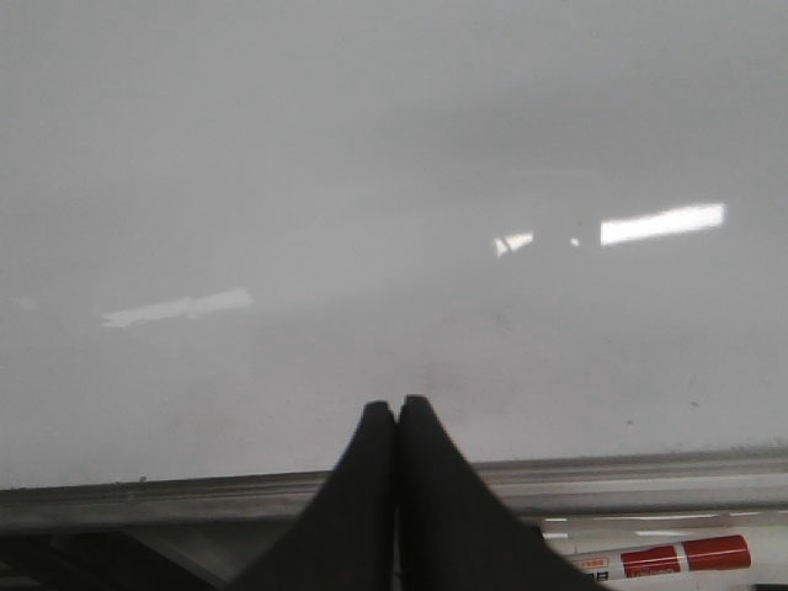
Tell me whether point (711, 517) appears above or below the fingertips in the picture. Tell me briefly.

In the picture, point (711, 517) is below the fingertips.

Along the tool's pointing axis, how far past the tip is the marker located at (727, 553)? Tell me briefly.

153 mm from the fingertips.

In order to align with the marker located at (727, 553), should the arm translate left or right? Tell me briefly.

The marker located at (727, 553)? right.

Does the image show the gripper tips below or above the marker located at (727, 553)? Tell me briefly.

The gripper tips appear above the marker located at (727, 553) in the image.

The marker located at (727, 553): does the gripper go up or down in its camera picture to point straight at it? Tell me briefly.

Down, in its own frame.

